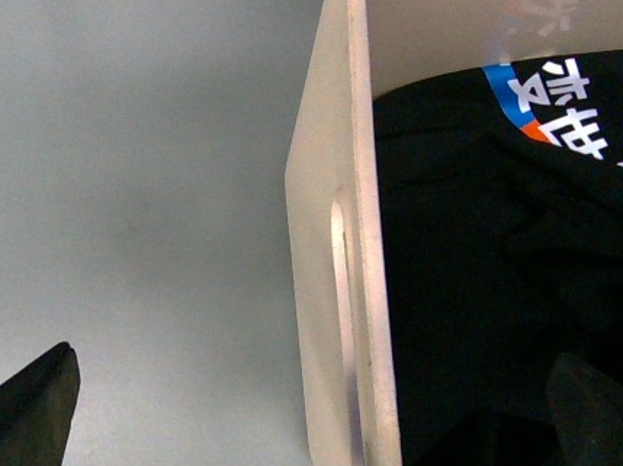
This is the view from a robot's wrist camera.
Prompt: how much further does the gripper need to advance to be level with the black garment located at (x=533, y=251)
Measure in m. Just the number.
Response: 0.162

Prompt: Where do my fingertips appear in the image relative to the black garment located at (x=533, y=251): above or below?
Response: below

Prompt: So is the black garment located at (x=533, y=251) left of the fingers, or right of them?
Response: right

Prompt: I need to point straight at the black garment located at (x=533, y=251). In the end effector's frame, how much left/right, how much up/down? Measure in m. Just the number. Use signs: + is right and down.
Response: 0.122, 0.067

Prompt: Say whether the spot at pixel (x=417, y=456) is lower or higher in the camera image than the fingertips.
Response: lower

